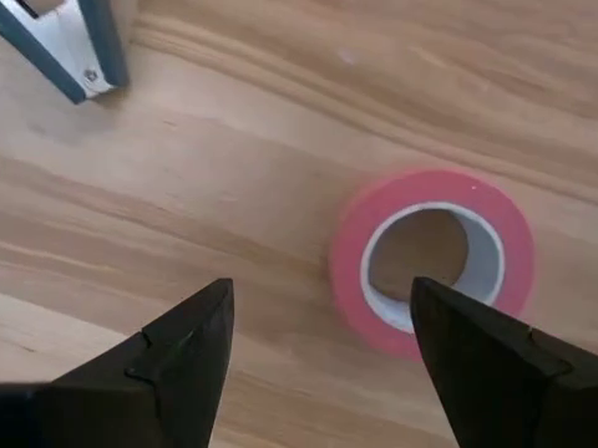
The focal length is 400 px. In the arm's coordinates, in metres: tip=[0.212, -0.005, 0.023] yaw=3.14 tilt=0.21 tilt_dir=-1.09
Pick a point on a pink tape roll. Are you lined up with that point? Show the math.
Pink tape roll: at (495, 280)
Where the gripper would land: (329, 275)
Offset right in the image ≈ 0.052 m
Offset up in the image ≈ -0.002 m
Image right, in the arm's axes = (cos(yaw), sin(yaw)) = (cos(3.14), sin(3.14)) = (-1.000, 0.002)
Image up, in the arm's axes = (-sin(yaw), cos(yaw)) = (-0.002, -1.000)
Move = offset right · image right + offset up · image up = 0.052 · (-1.000, 0.002) + (-0.002) · (-0.002, -1.000) = (-0.052, 0.002) m
New position = tip + move = (0.212, -0.005) + (-0.052, 0.002) = (0.160, -0.003) m
Length of the move = √((-0.052)² + 0.002²) = 0.052 m
Lined up (within 0.02 m)? 0.052 ≥ 0.02, so no
